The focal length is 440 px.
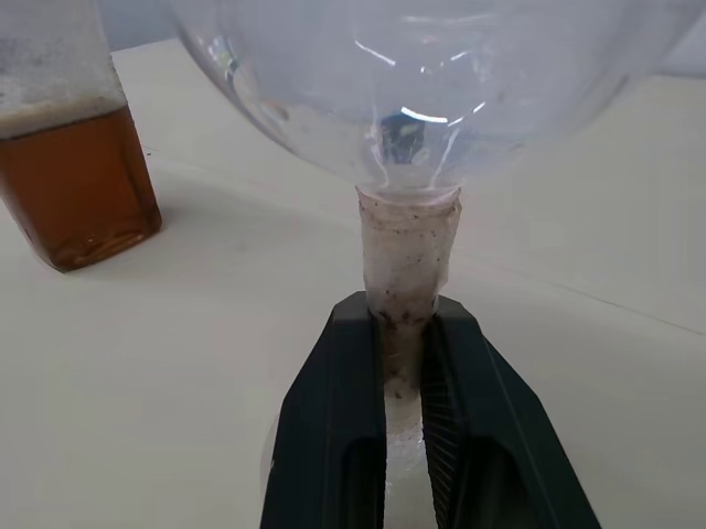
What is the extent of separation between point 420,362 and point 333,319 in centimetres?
1.9

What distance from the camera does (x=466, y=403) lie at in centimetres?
6.3

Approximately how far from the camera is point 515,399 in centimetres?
6.4

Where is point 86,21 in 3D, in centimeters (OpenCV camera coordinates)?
(-10.1, -9.2, 16.3)

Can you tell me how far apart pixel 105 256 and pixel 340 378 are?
0.19 m

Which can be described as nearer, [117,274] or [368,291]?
[368,291]

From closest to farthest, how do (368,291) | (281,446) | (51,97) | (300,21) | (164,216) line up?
(281,446), (368,291), (300,21), (51,97), (164,216)

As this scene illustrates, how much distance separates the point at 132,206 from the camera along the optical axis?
207mm

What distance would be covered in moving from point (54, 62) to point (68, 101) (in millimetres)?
15

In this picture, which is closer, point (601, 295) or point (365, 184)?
point (365, 184)

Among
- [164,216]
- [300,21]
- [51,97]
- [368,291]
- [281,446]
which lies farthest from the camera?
[164,216]

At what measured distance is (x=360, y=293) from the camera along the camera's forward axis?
0.290ft

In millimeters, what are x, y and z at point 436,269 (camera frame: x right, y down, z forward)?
(14, 1, 75)

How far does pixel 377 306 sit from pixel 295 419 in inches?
1.01

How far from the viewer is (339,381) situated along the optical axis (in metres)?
0.07

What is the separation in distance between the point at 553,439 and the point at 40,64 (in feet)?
0.65

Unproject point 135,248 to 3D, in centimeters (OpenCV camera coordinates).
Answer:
(-11.1, -0.8, 22.2)

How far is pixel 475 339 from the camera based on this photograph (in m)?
0.07

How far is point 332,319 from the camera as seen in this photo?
0.257 feet

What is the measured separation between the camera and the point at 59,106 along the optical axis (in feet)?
0.55

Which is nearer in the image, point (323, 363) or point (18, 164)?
point (323, 363)

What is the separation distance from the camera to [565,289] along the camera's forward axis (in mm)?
176
